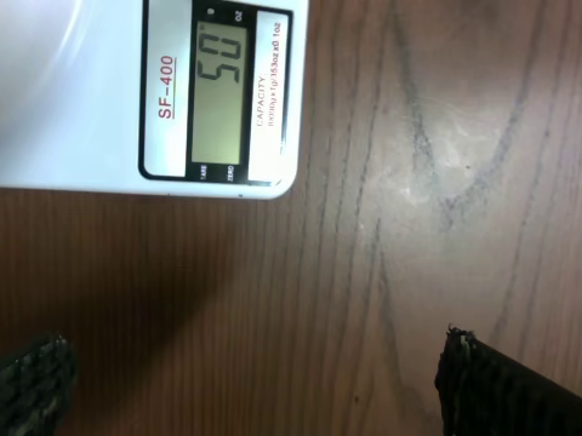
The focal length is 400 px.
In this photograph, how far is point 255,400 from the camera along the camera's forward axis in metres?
0.19

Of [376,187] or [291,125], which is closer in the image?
[291,125]

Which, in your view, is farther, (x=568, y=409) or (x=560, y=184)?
(x=560, y=184)

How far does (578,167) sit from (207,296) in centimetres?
19.3

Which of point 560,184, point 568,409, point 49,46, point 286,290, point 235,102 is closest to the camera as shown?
point 568,409

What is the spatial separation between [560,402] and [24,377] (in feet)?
0.32

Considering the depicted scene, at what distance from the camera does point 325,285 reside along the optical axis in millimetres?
187

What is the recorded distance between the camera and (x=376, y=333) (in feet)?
0.64

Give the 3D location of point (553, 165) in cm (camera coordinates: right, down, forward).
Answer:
(12.9, -2.6, 20.4)

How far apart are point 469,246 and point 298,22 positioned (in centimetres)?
13.2

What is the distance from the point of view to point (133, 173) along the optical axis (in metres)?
0.14

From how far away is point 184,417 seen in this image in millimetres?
181

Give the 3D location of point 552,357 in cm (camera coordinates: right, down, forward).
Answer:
(13.8, 7.4, 21.9)

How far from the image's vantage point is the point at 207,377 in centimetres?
18.1

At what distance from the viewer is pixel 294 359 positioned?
18.9cm

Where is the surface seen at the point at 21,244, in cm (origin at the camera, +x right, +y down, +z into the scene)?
(-11.4, 1.1, 15.7)

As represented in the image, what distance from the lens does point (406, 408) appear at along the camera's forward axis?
0.672ft

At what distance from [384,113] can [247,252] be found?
0.09m

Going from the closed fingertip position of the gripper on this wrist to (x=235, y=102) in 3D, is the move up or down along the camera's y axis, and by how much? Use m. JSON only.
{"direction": "up", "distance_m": 0.078}

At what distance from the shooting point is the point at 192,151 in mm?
148

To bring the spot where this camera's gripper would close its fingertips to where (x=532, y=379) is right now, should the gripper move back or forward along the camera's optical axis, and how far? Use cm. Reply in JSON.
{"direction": "back", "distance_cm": 2.0}

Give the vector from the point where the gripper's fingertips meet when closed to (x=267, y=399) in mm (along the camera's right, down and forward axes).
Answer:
(-3, 54, 94)

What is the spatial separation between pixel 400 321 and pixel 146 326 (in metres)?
0.12

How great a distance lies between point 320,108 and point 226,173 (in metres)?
0.06

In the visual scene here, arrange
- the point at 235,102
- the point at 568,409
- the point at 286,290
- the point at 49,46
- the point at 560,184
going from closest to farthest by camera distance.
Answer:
the point at 568,409 < the point at 49,46 < the point at 235,102 < the point at 286,290 < the point at 560,184

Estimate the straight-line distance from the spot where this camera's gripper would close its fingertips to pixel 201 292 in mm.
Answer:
87

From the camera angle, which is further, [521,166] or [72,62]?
[521,166]
